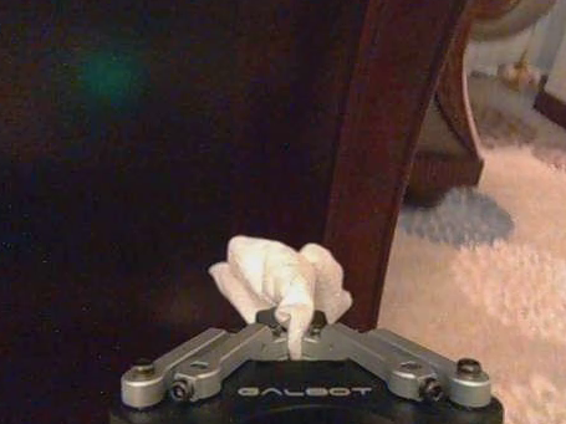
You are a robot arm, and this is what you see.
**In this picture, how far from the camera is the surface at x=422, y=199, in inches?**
53.7 inches.

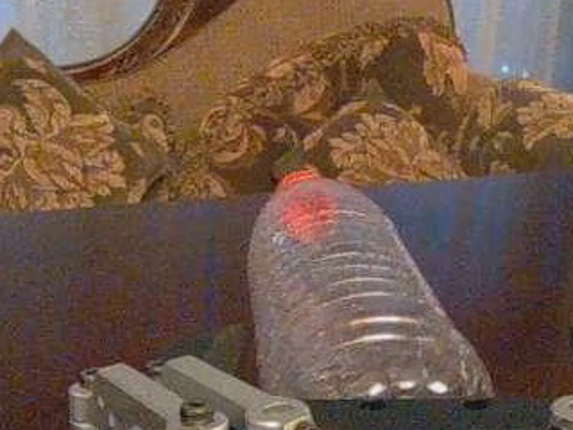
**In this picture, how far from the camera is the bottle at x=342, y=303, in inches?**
8.6 inches.

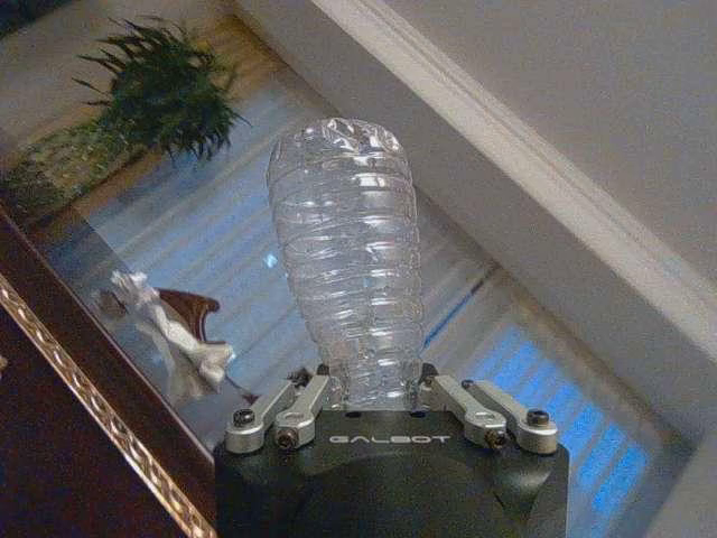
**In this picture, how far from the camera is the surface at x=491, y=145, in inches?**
78.6 inches.

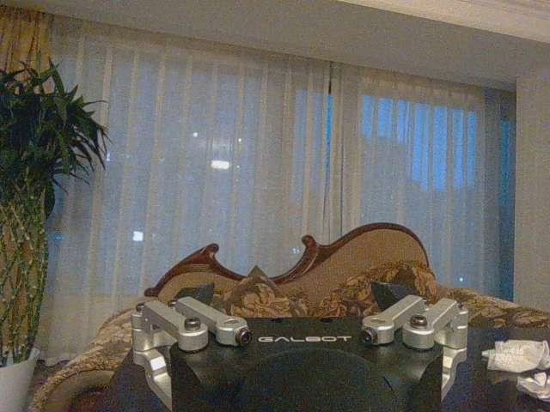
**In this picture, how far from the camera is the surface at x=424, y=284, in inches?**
73.1 inches.

